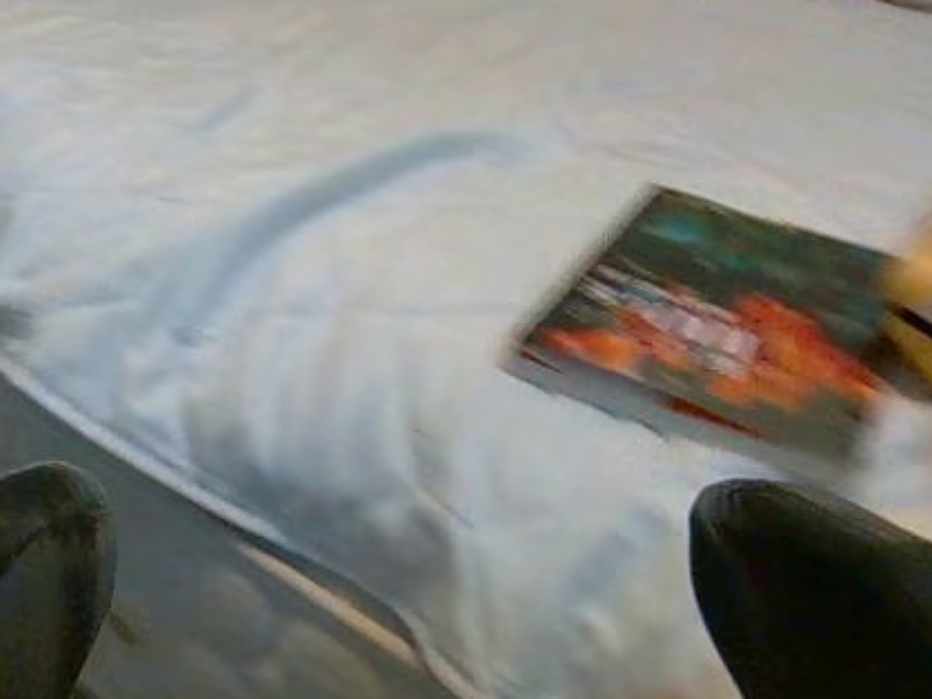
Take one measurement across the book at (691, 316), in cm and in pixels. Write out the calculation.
Physical size ≈ 13.6 cm
Opposite edges: (568, 280), (877, 372)
Apparent size = √((877 - 568)² + (372 - 280)²) = 322 px
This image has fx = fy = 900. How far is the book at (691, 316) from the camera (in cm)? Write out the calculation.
Distance from the camera = focal length · physical size / apparent size = 900 · 13.6 / 322 = 38.0 cm
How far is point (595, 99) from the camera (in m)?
0.655
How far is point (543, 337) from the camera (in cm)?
39.6
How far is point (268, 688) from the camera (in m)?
0.456
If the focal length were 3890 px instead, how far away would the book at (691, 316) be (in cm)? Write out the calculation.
Distance from the camera = focal length · physical size / apparent size = 3890 · 13.6 / 322 = 164.3 cm
